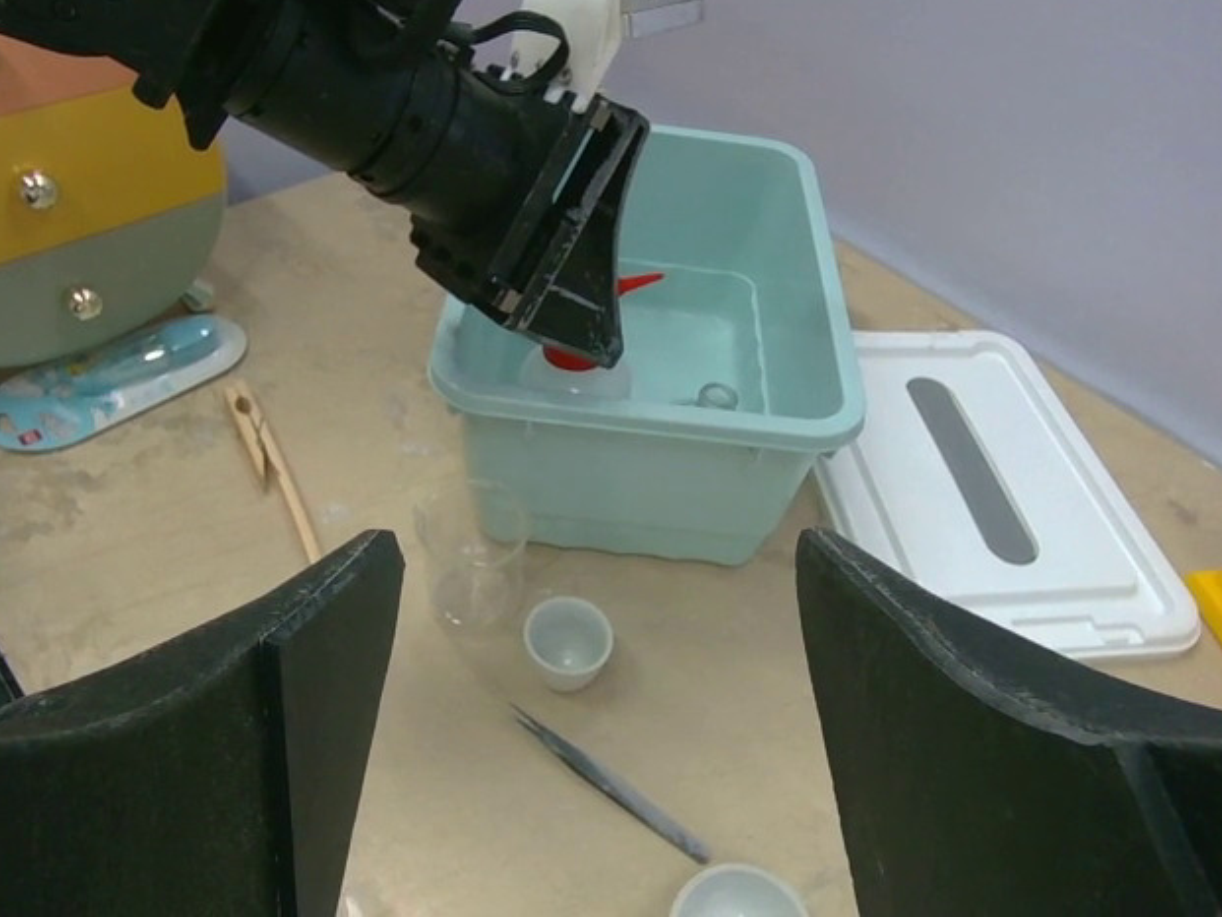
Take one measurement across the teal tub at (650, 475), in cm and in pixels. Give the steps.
Physical span ≈ 23.7 cm
Edge pixels: (520, 497), (829, 237)
Span in pixels = sqrt((829 - 520)^2 + (497 - 237)^2) = 404 px
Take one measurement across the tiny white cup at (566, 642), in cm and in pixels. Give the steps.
Physical span ≈ 4.6 cm
Edge pixels: (533, 663), (607, 617)
Span in pixels = sqrt((607 - 533)^2 + (663 - 617)^2) = 87 px
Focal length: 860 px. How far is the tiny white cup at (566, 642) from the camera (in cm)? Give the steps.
Distance = focal length * physical span / span in pixels = 860 * 4.6 / 87 = 45.5 cm
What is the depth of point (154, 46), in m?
0.243
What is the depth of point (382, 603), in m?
0.136
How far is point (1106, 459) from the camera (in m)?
0.624
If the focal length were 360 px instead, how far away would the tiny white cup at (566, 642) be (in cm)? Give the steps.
Distance = focal length * physical span / span in pixels = 360 * 4.6 / 87 = 19.0 cm
